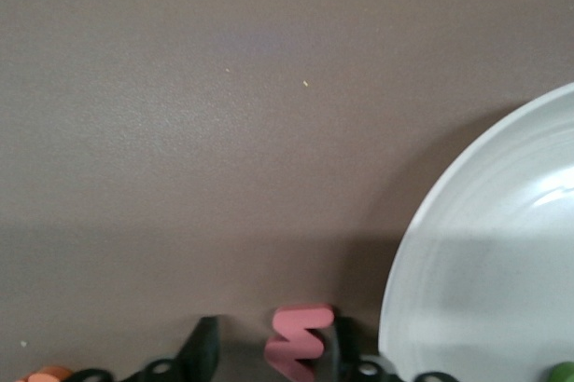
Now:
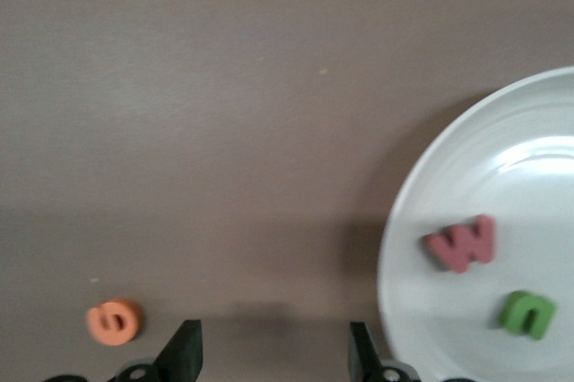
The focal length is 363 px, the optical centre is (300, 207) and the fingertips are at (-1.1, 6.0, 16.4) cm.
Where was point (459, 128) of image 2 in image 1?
[483, 148]
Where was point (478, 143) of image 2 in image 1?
[507, 169]
